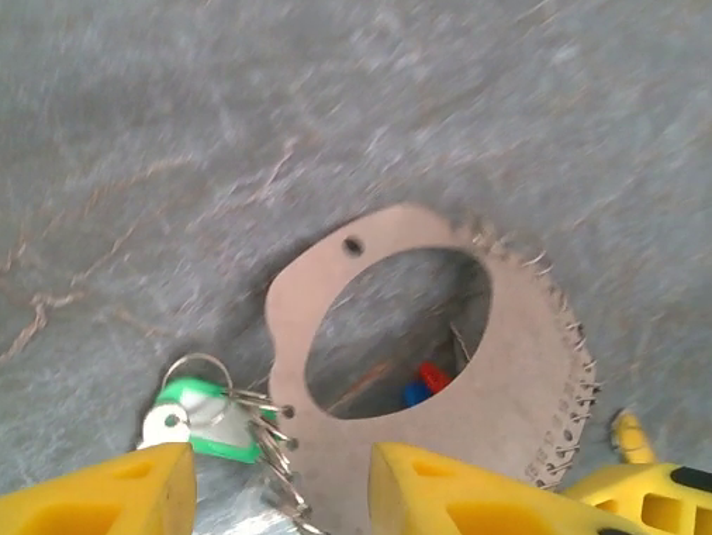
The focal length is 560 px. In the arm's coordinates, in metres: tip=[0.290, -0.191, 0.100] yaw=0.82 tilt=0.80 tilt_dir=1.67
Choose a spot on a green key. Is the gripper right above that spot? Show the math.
Green key: at (200, 410)
Spot straight below the gripper: (116, 406)
Gap right in the image ≈ 0.026 m
Gap up in the image ≈ -0.003 m
Image right, in the arm's axes = (cos(yaw), sin(yaw)) = (cos(0.82), sin(0.82)) = (0.682, 0.731)
Image up, in the arm's axes = (-sin(yaw), cos(yaw)) = (-0.731, 0.682)
Move = gap right × image right + gap up × image up = 0.026 × (0.682, 0.731) + (-0.003) × (-0.731, 0.682) = (0.020, 0.017) m
New position = tip + move = (0.290, -0.191) + (0.020, 0.017) = (0.310, -0.174) m
Distance to move = √(0.020² + 0.017²) = 0.026 m
Lined up (within 0.02 m)? 0.026 ≥ 0.02, so no
